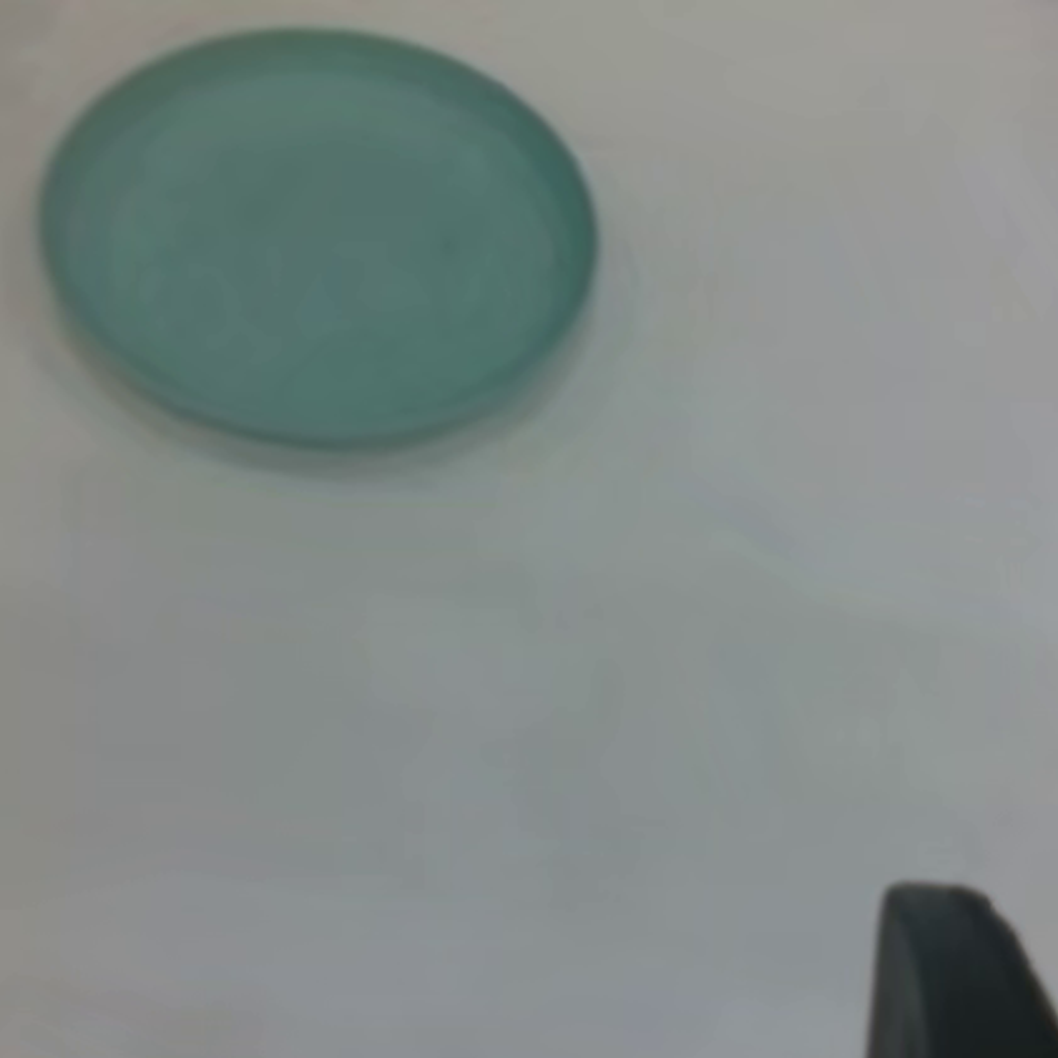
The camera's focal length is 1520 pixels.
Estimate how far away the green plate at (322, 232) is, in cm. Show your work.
Real span ≈ 20.8 cm
Opposite edges: (41, 239), (596, 239)
Span in the image = 596 − 41 = 555 px
Distance from the camera = focal length × real span / span in the image = 1520 × 20.8 / 555 = 57.0 cm
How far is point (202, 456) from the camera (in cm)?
53.3
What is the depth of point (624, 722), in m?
0.492
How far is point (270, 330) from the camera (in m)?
0.559
